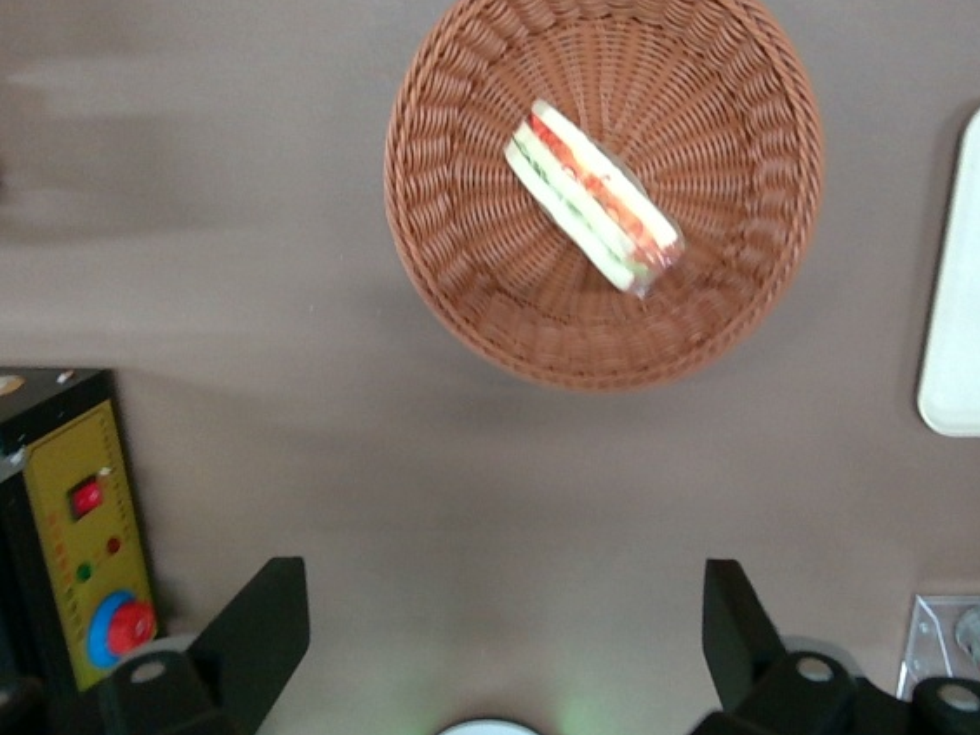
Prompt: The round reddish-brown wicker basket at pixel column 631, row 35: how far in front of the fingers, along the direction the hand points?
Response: 0.337 m in the pointing direction.

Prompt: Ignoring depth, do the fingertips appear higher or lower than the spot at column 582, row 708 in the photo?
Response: In the photo, the fingertips appear higher than the spot at column 582, row 708.

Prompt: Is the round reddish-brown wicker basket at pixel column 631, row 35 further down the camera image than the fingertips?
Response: No.

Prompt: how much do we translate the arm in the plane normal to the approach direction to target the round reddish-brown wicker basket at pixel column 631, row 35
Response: 0.063 m to the right and 0.217 m up, then it's aligned.

